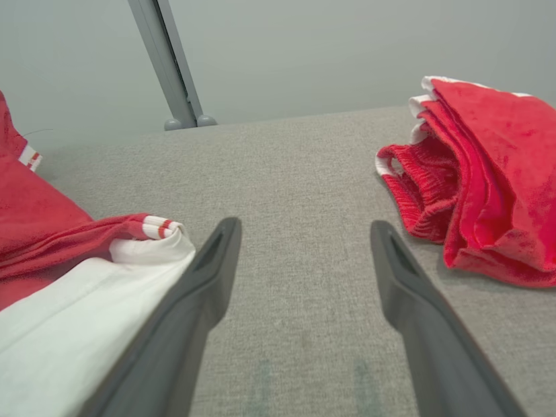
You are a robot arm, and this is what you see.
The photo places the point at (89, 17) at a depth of 0.58 m.
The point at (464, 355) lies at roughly 0.06 m from the camera.
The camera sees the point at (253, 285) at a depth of 0.19 m.
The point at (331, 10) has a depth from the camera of 0.55 m.
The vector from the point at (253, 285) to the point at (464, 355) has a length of 0.14 m.
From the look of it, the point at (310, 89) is 0.64 m from the camera.
